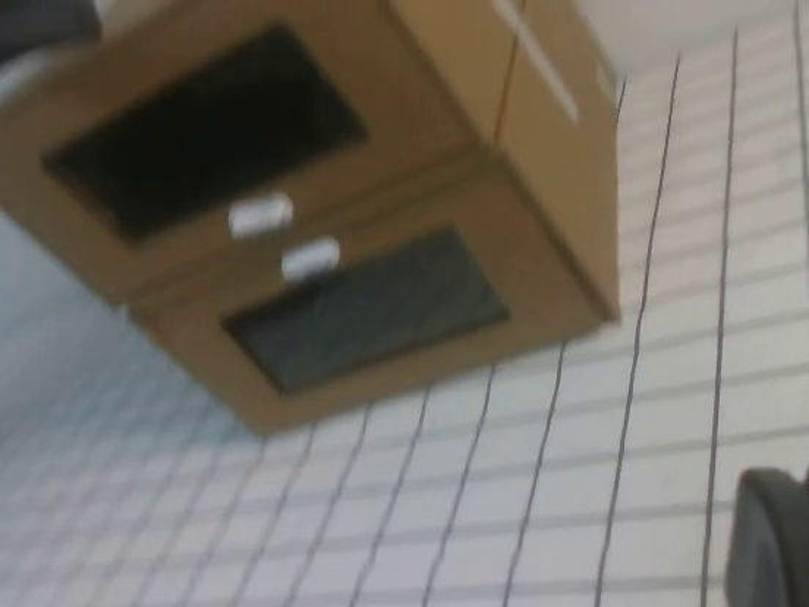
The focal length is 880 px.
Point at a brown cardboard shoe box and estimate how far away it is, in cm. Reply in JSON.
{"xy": [487, 267], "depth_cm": 49.2}
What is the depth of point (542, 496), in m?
0.451
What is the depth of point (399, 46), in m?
0.409
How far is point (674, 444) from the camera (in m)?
0.429
